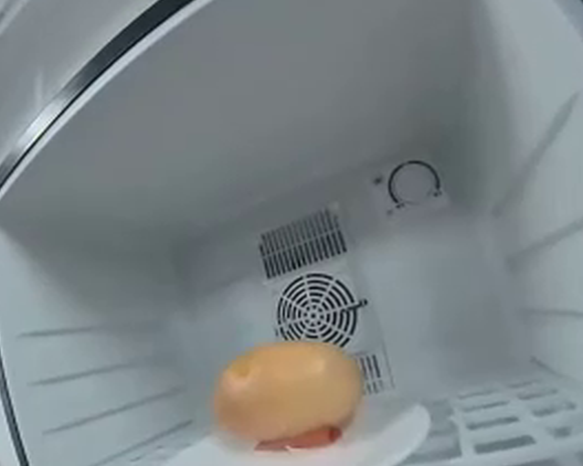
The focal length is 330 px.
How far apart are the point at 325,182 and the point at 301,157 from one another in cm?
4.4

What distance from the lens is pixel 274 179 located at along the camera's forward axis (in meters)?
0.330

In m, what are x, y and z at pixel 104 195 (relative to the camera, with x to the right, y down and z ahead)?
(-0.154, -0.037, 0.264)

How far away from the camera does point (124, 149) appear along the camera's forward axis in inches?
8.86

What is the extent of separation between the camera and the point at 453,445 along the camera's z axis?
0.127 m

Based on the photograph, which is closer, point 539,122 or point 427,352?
point 539,122

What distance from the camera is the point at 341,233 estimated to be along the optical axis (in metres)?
0.320

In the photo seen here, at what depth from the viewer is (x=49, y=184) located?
0.739 feet

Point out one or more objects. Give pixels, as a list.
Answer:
- plate (356, 449)
- bun (285, 392)

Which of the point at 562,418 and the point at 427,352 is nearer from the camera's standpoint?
the point at 562,418

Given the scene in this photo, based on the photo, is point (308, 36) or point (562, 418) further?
point (308, 36)

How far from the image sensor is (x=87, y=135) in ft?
0.659

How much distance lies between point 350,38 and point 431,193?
0.157 m

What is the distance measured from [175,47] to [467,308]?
0.280 m

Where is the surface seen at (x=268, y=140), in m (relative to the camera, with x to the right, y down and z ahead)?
(-0.018, -0.073, 0.267)

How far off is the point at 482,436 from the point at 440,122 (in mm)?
244

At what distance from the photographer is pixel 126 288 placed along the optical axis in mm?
328

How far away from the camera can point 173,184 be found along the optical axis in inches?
11.27
